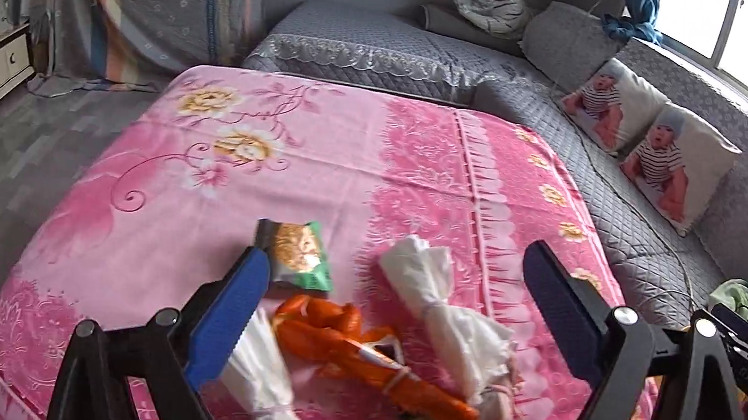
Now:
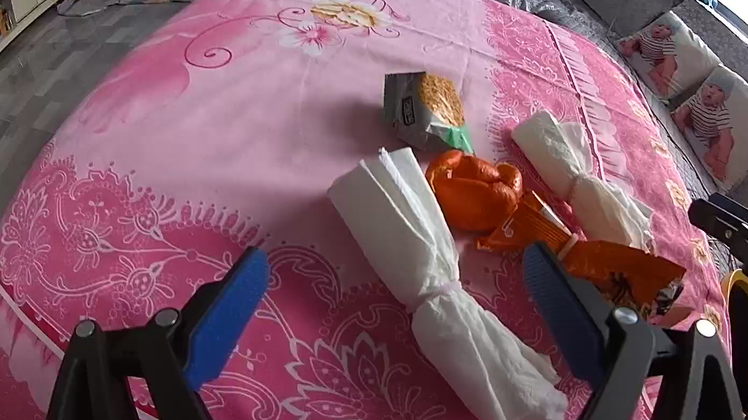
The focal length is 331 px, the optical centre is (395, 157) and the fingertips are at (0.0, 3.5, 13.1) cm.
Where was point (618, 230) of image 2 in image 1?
[458, 360]
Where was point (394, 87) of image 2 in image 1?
[262, 234]
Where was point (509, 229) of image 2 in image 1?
[335, 366]
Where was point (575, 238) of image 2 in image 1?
[403, 372]
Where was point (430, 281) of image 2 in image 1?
[258, 404]
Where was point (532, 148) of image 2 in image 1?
[394, 276]
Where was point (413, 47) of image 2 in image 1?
[298, 179]
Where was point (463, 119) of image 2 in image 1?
[322, 258]
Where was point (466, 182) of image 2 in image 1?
[301, 327]
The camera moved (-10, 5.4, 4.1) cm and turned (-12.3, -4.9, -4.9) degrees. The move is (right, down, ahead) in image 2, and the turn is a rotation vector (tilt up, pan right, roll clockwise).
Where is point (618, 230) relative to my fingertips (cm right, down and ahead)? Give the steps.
Match in image 1: (458, 360)
Lens distortion: too large to triangulate
Depth by eye ≈ 18.6 cm
Right of the camera ≈ 15.4 cm
Down from the camera ≈ 5.0 cm
From the fingertips = (right, down, depth) − fingertips = (15.4, 5.0, 18.6) − (0.0, 3.5, 13.1) = (15.4, 1.5, 5.5) cm
Would the fingertips close on that exact spot? no
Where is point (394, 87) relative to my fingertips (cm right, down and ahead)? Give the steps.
Match in image 1: (262, 234)
Lens distortion: too large to triangulate
Depth by eye ≈ 25.5 cm
Right of the camera = (x − centre x) × depth / focal length = (394 − 395) × 25.5 / 331 = -0.1 cm
Down from the camera = (y − centre y) × depth / focal length = (87 − 157) × 25.5 / 331 = -5.4 cm
From the fingertips = (right, down, depth) − fingertips = (-0.1, -5.4, 25.5) − (0.0, 3.5, 13.1) = (-0.1, -8.9, 12.4) cm
Would the fingertips close on that exact spot? no
